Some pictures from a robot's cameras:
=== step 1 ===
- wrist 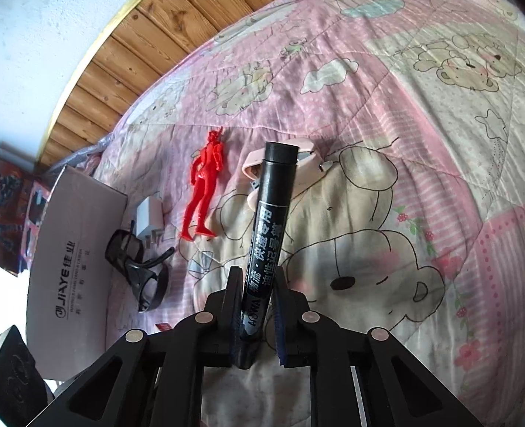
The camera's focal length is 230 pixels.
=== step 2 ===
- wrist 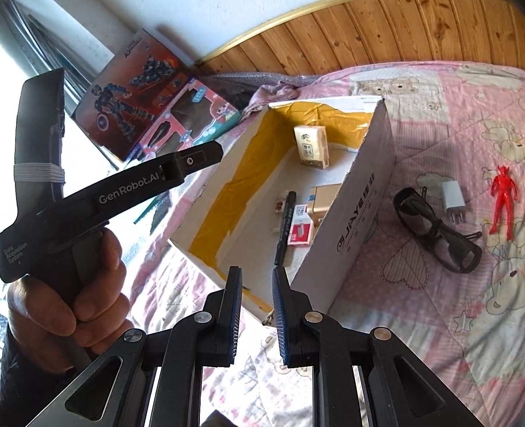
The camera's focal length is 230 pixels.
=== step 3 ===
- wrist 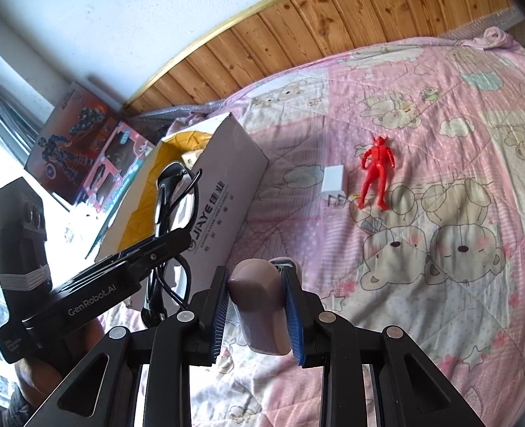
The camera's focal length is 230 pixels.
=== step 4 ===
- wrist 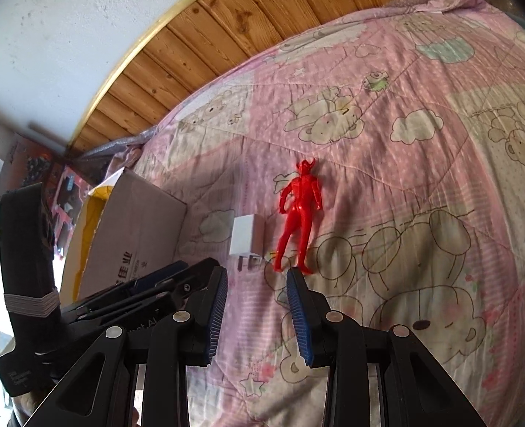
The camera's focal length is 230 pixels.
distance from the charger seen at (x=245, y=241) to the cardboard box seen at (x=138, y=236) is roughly 14.9 centimetres
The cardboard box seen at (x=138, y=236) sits 26.6 centimetres from the camera.
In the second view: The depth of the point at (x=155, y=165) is 10.8 centimetres.
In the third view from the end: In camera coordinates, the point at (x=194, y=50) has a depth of 66.5 centimetres.
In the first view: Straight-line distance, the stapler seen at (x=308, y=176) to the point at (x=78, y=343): 34.2 centimetres.
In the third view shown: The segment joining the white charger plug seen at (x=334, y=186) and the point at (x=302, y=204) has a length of 5.6 centimetres.
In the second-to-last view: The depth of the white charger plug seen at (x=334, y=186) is 27.9 centimetres.
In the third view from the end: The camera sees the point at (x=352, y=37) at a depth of 42.5 centimetres.
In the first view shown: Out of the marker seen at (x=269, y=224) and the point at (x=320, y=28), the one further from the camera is the point at (x=320, y=28).
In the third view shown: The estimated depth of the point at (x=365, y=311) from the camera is 19.7 centimetres.
